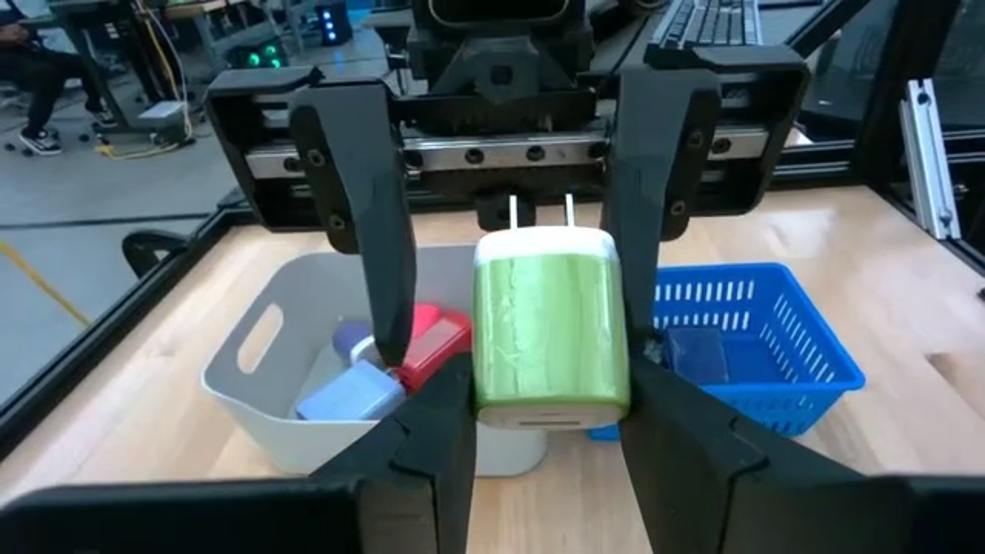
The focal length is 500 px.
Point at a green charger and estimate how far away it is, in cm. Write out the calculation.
Position in the image: (550, 333)
Endpoints: (473, 318), (624, 309)
Size in pixels = √((624 - 473)² + (318 - 309)²) = 151 px
True size ≈ 2.8 cm
Distance from the camera = focal length × true size / size in pixels = 500 × 2.8 / 151 = 9.3 cm
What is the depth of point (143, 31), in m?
3.449
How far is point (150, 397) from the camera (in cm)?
37.6
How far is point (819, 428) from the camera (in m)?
0.295
